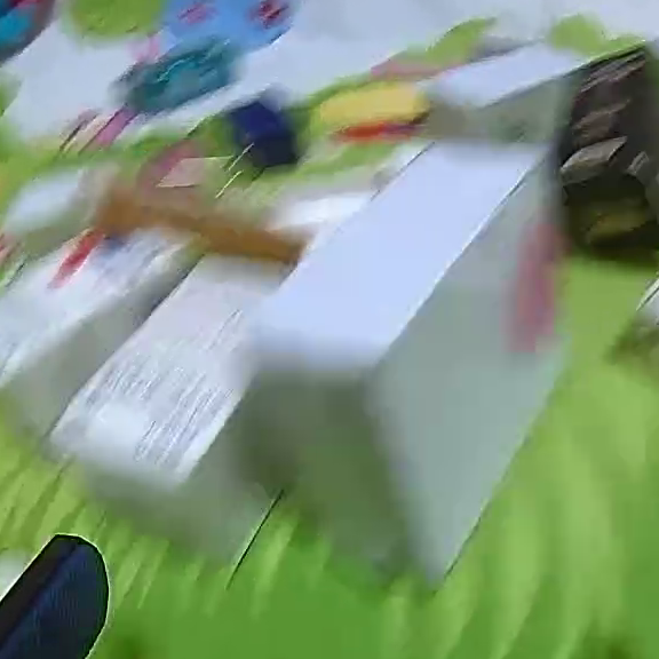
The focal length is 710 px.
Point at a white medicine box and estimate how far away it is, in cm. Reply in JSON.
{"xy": [410, 344], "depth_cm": 12.5}
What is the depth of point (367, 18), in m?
0.44
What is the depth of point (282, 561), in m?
0.17
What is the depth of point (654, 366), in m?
0.21
